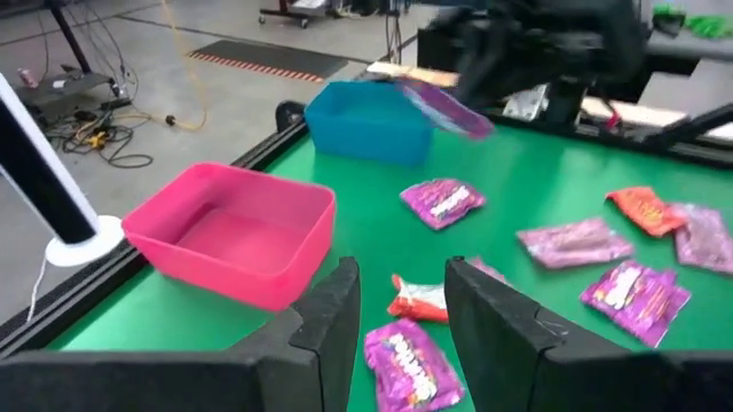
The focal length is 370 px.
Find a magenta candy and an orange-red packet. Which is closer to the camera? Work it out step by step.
Magenta candy: pixel (418, 382), depth ≈ 29.2 cm
Orange-red packet: pixel (639, 204), depth ≈ 44.5 cm
Depths: 29.2 < 44.5
Answer: magenta candy
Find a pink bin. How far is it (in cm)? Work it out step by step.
Pixel: (230, 230)
Edge pixels: (212, 290), (242, 170)
Size in the image = √((242 - 212)² + (290 - 170)²) = 124 px
Real size ≈ 13.8 cm
Distance = focal length · real size / size in the image = 370 · 13.8 / 124 = 41.2 cm
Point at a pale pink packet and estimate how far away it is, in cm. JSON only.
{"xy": [578, 244], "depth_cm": 40.5}
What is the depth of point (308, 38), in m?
3.601
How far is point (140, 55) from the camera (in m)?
3.366
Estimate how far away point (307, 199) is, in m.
0.406
